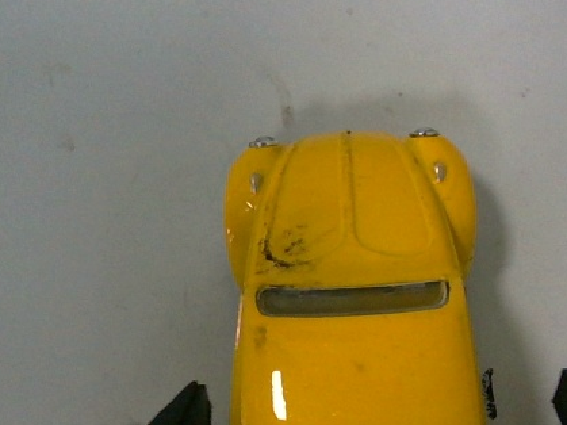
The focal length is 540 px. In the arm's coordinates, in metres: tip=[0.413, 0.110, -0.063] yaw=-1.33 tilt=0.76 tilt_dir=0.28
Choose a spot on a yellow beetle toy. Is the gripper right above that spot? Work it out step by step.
Yellow beetle toy: at (355, 328)
Spot straight below the gripper: (358, 387)
Offset right in the image ~ -0.001 m
Offset up in the image ~ 0.008 m
Image right, in the arm's axes = (cos(yaw), sin(yaw)) = (cos(-1.33), sin(-1.33)) = (0.238, -0.971)
Image up, in the arm's axes = (-sin(yaw), cos(yaw)) = (0.971, 0.238)
Move = offset right * image right + offset up * image up = -0.001 * (0.238, -0.971) + 0.008 * (0.971, 0.238) = (0.008, 0.003) m
Goal = tip + move = (0.413, 0.110) + (0.008, 0.003) = (0.421, 0.113) m
Length of the move = sqrt(0.008**2 + 0.003**2) = 0.009 m
Lined up (within 0.02 m)? 0.009 < 0.02, so yes
